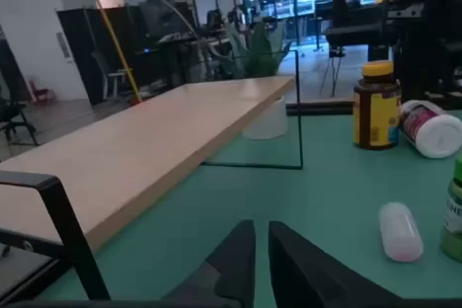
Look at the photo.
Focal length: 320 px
The white bottle at (x=432, y=128), left of the hand or right of it?
Right

Is the gripper going to be short of the white bottle at (x=432, y=128) even after moving 0.8 metres in the direction it points? Yes or no?
No

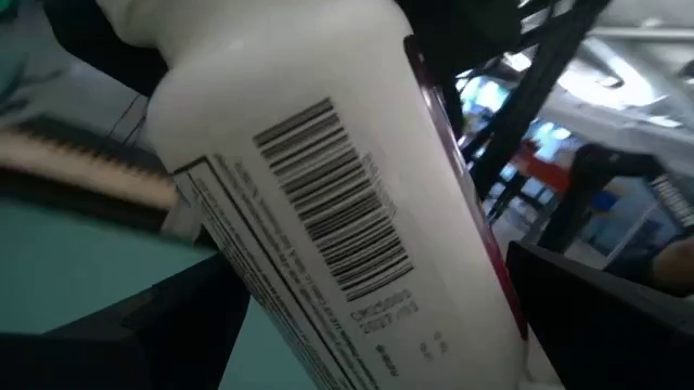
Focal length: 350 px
The white bottle, left of the hand or right of it?
Left

